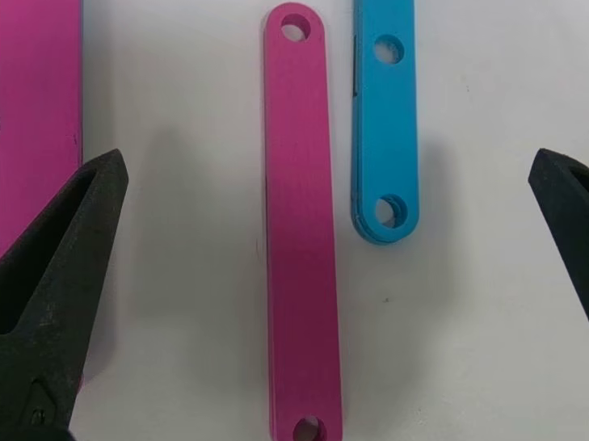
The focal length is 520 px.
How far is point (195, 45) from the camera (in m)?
0.154
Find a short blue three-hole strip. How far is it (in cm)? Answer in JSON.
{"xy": [385, 79], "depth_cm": 15.9}
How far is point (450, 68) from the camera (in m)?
0.174
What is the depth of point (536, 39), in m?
0.185
